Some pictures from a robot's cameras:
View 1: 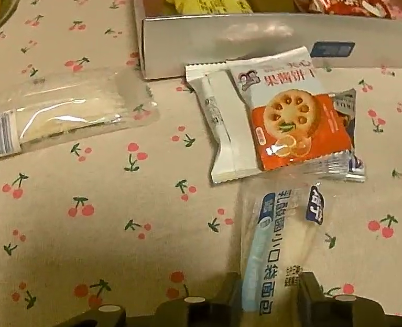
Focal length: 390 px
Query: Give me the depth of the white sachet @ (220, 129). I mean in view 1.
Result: 207 millimetres
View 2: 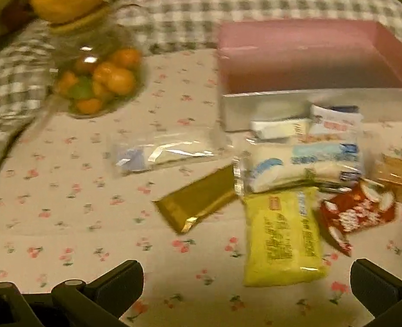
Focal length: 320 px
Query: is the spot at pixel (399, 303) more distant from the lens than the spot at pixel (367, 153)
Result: no
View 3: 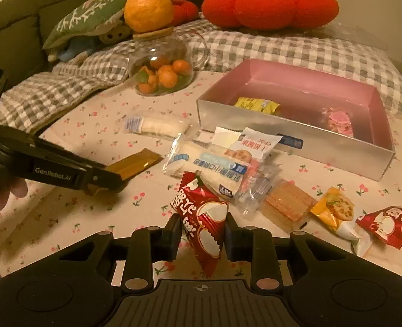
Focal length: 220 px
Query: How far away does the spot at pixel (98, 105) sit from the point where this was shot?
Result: 418 millimetres
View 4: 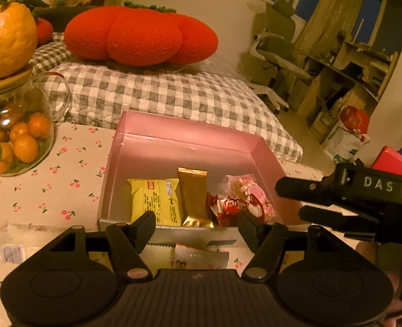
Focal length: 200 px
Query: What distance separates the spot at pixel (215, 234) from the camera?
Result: 188 millimetres
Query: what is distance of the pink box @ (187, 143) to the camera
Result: 349 millimetres
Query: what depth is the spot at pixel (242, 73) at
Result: 2097 millimetres
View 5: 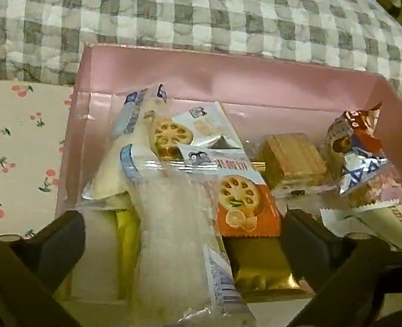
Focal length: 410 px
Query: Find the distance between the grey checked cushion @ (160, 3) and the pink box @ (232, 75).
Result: 85 millimetres
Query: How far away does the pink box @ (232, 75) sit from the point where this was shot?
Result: 319 millimetres
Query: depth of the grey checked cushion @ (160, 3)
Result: 319 millimetres
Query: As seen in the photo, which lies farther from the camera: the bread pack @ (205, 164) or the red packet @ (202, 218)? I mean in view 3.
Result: the bread pack
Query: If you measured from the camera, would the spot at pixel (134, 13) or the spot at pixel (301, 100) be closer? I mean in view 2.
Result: the spot at pixel (301, 100)
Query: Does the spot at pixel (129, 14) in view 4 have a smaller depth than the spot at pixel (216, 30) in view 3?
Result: yes
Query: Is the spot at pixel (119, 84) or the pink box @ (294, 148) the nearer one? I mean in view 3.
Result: the pink box @ (294, 148)
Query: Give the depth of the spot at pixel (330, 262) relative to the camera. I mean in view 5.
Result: 110 millimetres
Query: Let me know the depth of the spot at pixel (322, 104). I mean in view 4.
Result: 1752 millimetres
